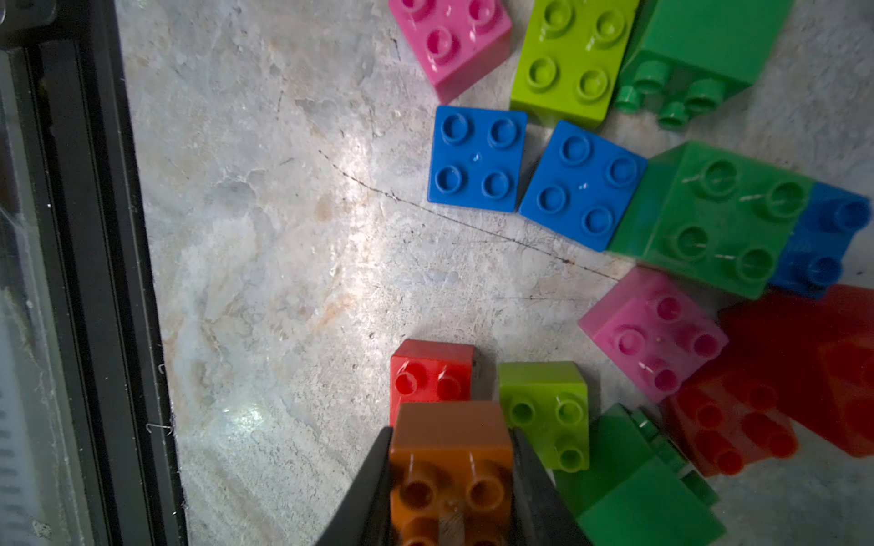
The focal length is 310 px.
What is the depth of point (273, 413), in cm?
15.3
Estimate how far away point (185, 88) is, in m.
0.137
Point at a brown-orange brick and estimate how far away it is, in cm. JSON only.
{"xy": [451, 453], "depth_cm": 7.6}
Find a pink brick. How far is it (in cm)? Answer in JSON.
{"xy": [652, 331], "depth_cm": 10.6}
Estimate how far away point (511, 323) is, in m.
0.130
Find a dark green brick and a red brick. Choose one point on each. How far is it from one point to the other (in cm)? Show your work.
Dark green brick: at (647, 501), depth: about 10.0 cm
Red brick: at (431, 374), depth: about 11.7 cm
Difference in the image plane: about 7.9 cm
Depth difference = 11.7 - 10.0 = 1.7 cm
Straight-line distance = sqrt(difference in the image plane^2 + depth difference^2) = sqrt(7.9^2 + 1.7^2) = 8.1 cm
